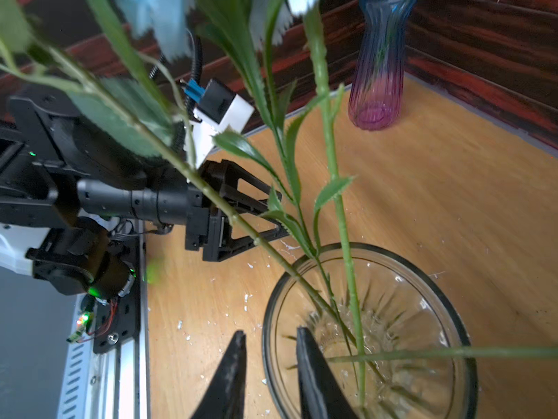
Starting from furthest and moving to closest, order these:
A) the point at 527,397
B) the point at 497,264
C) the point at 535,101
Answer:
the point at 535,101, the point at 497,264, the point at 527,397

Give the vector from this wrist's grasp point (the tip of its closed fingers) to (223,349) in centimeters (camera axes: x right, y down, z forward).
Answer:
(-7.4, 13.5, 23.3)

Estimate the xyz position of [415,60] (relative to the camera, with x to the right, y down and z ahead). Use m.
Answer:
(0.337, -0.344, 0.601)

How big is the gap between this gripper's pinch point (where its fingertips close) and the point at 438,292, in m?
0.093

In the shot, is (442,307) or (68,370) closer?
(442,307)

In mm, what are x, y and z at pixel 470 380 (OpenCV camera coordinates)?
(82, 68, 106)

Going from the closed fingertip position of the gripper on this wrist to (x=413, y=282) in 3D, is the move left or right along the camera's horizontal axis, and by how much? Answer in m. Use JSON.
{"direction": "right", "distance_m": 0.079}

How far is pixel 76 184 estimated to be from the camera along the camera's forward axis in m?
0.207

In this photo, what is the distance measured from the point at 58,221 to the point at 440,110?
663 millimetres

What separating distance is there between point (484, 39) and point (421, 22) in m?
0.150

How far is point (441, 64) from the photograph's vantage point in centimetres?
54.6

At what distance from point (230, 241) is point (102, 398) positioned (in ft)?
1.022

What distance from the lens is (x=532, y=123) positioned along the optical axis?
1.460 ft

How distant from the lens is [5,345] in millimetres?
384

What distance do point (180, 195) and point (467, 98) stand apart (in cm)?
62.3

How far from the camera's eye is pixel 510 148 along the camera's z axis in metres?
0.431

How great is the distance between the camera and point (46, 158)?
0.187 meters

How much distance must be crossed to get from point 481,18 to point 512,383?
541 mm

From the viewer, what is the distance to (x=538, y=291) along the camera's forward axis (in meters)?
0.305

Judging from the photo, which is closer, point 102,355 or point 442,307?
point 442,307

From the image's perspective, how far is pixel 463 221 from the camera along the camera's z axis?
37.2 cm

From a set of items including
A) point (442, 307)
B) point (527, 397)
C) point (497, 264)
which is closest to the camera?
point (442, 307)

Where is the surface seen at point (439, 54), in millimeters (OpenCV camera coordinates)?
(356, -321, 542)

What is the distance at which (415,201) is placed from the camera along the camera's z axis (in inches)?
15.93

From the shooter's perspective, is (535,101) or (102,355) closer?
(102,355)

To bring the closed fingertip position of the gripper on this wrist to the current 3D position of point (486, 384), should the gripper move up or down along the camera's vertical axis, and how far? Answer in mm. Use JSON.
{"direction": "down", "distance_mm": 125}

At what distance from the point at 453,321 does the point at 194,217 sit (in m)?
0.190
